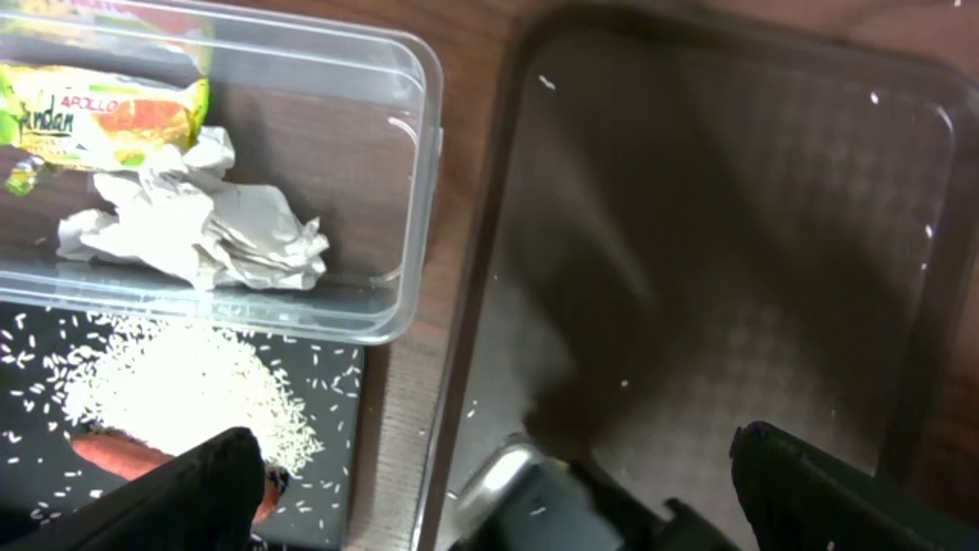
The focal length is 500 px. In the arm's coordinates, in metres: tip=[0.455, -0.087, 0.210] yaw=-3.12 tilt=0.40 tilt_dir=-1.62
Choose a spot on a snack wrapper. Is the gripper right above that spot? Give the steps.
Snack wrapper: pixel (94, 120)
Where the gripper would land: (479, 311)
Offset right in the image ≈ -0.220 m
Offset up in the image ≈ 0.109 m
Image right, in the arm's axes = (cos(yaw), sin(yaw)) = (cos(-3.12), sin(-3.12)) = (-1.000, -0.022)
Image up, in the arm's axes = (-sin(yaw), cos(yaw)) = (0.022, -1.000)
Move = offset right × image right + offset up × image up = -0.220 × (-1.000, -0.022) + 0.109 × (0.022, -1.000) = (0.222, -0.104) m
New position = tip + move = (0.455, -0.087) + (0.222, -0.104) = (0.677, -0.191) m
Distance to move = √(0.222² + (-0.104)²) = 0.245 m
Lined up (within 0.02 m)? 0.245 ≥ 0.02, so no
